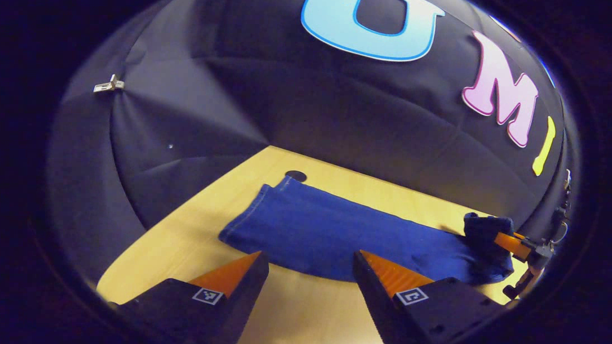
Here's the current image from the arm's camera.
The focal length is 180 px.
Which one is farther, camera-wise: the wooden table near (190, 232) or the spot at (213, 80)? Answer: The spot at (213, 80)
which one is more distant the spot at (391, 275) or the spot at (355, 122) Answer: The spot at (355, 122)
Of the spot at (433, 155) and the spot at (259, 255), which one is farther from the camera? Answer: The spot at (433, 155)
Relative to the camera, is the spot at (215, 174) nearer than the spot at (439, 212)? (Y/N) Answer: N
how far is the wooden table near (190, 232) from the spot at (391, 275) in real life
Use cm. Roughly is fine. Don't use digits. Answer: Twenty-eight centimetres
need distance the spot at (433, 155) to the spot at (439, 212)
Use cm. Roughly is fine. Don't use digits. Answer: Nineteen centimetres
